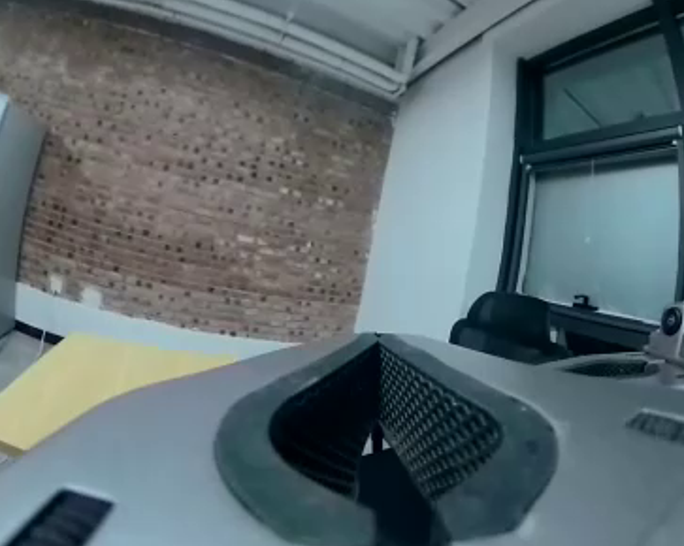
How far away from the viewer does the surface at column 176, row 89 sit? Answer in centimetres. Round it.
The surface at column 176, row 89 sits about 160 centimetres away.

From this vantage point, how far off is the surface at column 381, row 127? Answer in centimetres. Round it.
The camera is 218 centimetres from the surface at column 381, row 127.

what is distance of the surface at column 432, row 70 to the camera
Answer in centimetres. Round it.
174 centimetres from the camera.

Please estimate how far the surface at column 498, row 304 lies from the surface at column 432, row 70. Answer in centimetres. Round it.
Around 183 centimetres.

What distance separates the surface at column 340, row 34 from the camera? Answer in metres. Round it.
1.78 metres, roughly.

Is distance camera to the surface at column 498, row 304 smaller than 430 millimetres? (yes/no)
no

